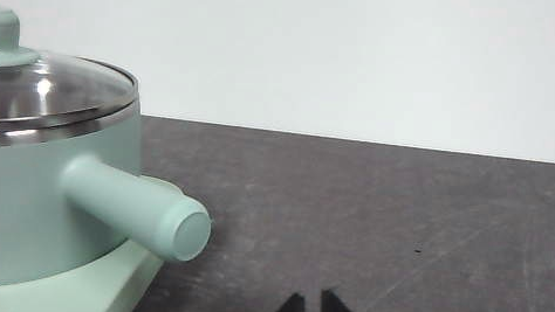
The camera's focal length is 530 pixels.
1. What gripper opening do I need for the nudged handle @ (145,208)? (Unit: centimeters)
Approximately 2.9 centimeters
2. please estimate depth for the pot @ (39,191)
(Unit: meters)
Approximately 0.272 meters
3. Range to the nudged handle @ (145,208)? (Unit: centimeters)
Approximately 24.8 centimeters
